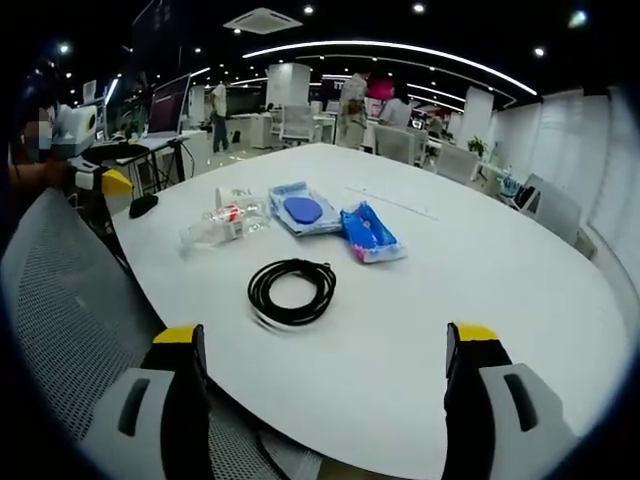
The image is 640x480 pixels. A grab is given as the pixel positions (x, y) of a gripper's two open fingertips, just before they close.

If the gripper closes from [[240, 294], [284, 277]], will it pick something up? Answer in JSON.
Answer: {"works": false, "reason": "slips"}

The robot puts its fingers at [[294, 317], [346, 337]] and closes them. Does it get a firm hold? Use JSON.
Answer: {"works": false, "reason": "slips"}

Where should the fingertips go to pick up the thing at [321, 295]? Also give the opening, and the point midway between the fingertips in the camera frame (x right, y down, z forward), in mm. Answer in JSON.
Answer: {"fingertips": [[286, 256], [290, 286]], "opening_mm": 65, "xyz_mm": [-54, 51, 312]}

